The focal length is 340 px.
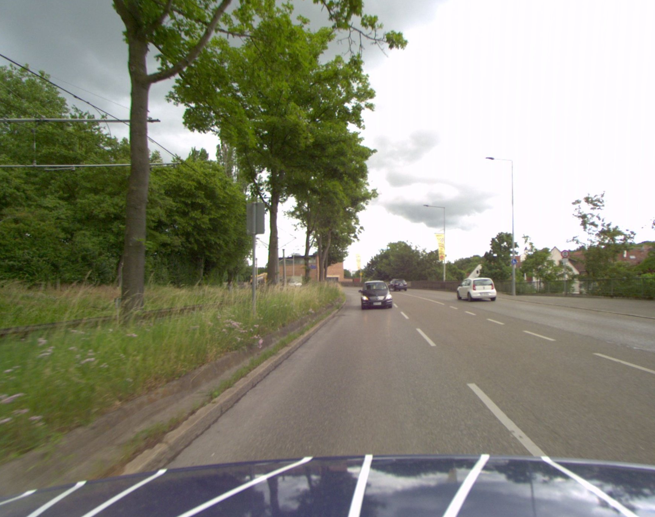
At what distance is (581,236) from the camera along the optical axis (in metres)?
26.1

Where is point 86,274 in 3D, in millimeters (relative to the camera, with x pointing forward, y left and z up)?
(23076, 14429, -1092)

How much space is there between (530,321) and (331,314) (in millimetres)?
8191

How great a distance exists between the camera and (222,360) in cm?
566

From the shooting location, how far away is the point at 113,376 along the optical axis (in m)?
4.01

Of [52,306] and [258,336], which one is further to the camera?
[52,306]

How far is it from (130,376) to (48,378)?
1037mm

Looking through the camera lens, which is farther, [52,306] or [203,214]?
[203,214]

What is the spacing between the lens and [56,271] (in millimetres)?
21381

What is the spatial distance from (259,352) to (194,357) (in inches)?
86.5

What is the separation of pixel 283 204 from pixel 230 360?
10174 millimetres

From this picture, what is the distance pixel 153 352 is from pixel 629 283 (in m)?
26.4

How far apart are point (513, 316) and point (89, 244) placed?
78.4ft

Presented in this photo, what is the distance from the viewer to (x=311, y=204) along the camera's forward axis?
23.2m

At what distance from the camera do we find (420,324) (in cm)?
1219

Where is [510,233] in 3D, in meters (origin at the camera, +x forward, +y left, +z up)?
(40.91, -23.16, 3.18)

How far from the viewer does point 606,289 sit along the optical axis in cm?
2088

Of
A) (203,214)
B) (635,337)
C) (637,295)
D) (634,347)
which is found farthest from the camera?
(203,214)

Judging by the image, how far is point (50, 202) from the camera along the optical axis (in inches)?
891

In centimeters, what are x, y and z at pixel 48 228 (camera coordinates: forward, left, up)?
(2030, 1437, 146)

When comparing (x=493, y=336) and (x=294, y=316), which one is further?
(x=294, y=316)

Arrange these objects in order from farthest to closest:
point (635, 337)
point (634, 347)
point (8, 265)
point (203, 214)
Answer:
point (203, 214) > point (8, 265) > point (635, 337) > point (634, 347)

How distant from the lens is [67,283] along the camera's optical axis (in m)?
21.8
